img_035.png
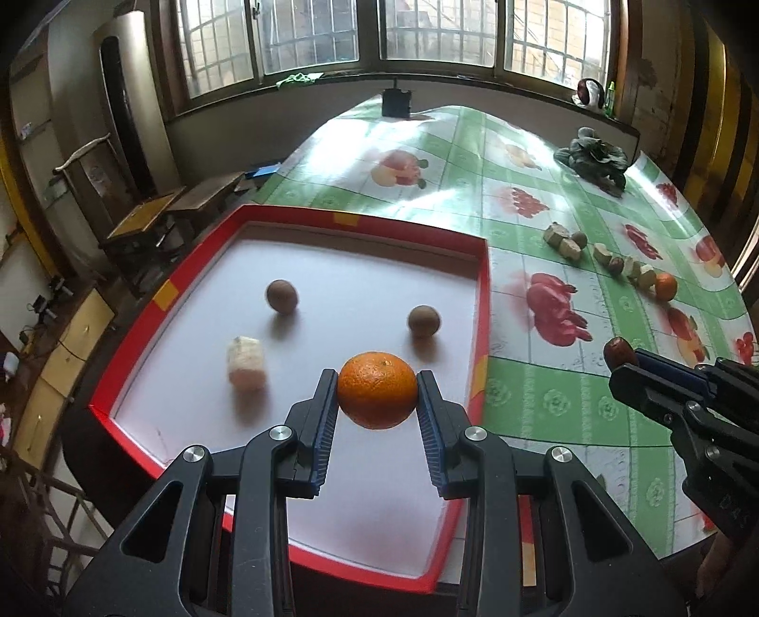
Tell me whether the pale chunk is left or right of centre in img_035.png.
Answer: left
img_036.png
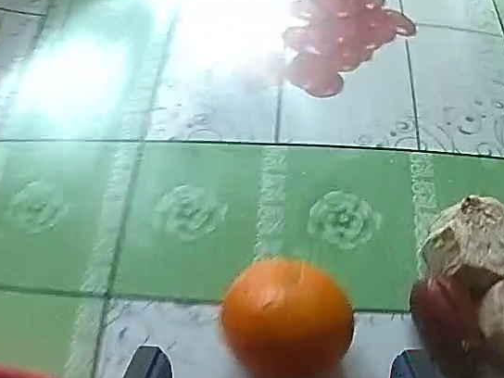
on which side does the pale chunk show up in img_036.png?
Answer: right
